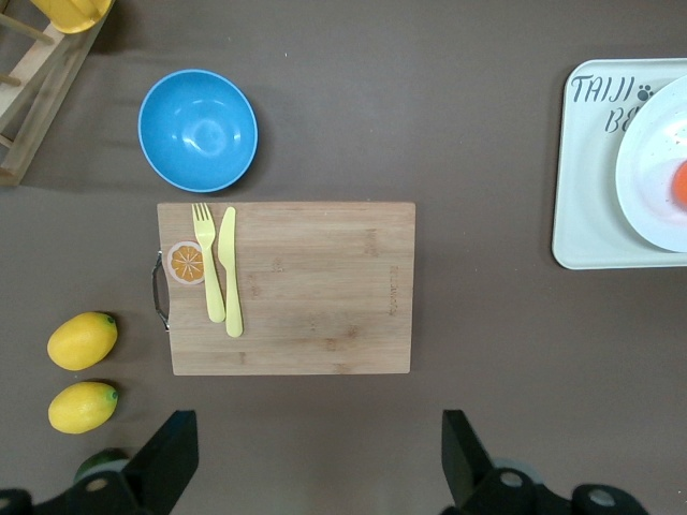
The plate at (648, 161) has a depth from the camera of 21.3 inches.
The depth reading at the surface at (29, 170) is 20.6 inches.
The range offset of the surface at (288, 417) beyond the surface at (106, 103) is 3.7 inches.
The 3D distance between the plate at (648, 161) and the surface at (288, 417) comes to 23.8 inches.
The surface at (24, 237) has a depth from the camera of 21.3 inches.
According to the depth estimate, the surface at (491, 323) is 23.0 inches from the camera.
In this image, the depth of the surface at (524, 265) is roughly 22.3 inches.
